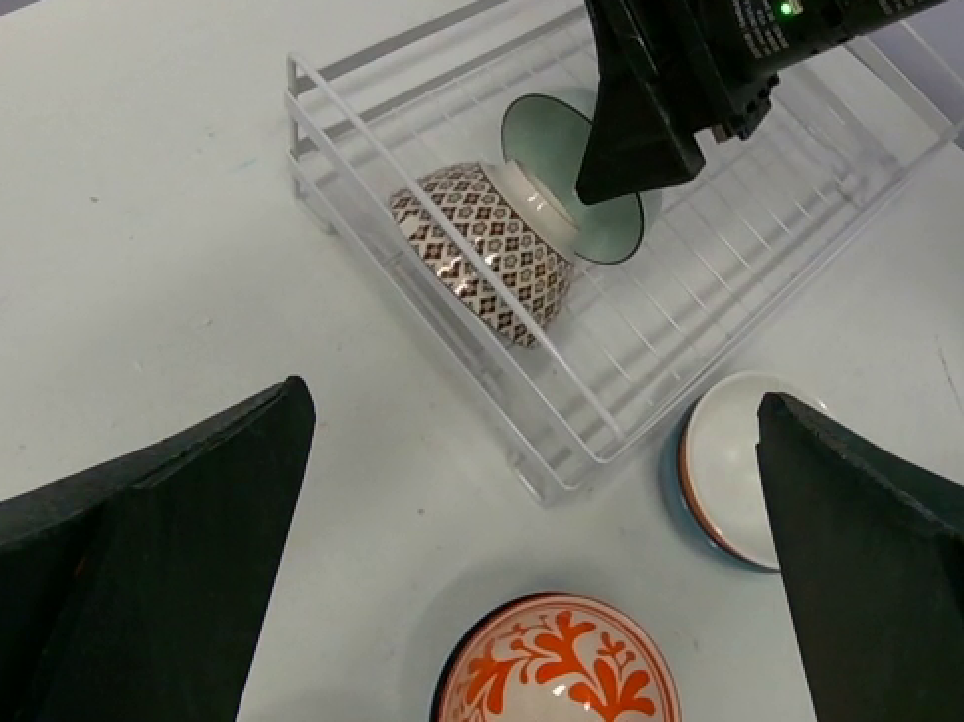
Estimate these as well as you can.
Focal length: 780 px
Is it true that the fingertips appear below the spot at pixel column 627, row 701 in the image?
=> no
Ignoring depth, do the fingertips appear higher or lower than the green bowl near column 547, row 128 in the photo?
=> lower
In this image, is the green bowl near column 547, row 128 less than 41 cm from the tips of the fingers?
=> yes
